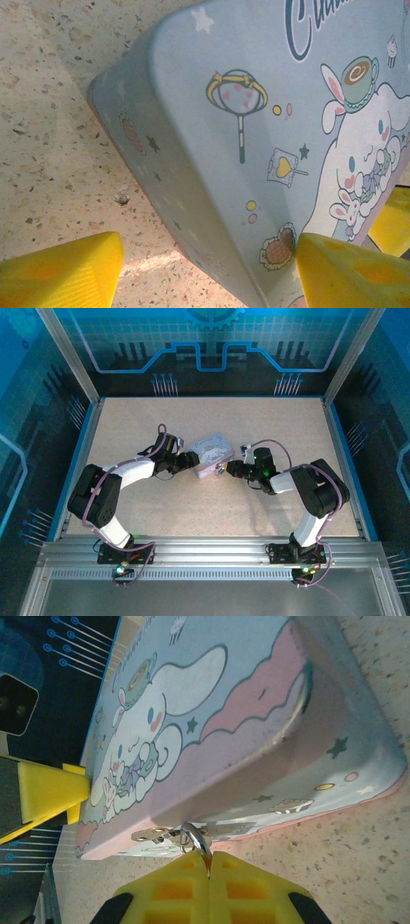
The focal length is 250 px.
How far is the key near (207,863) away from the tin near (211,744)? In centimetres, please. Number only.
4.0
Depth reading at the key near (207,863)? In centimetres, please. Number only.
8.2
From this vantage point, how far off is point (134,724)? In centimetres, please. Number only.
12.1
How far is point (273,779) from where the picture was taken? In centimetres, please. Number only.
6.9
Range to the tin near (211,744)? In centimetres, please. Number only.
6.9
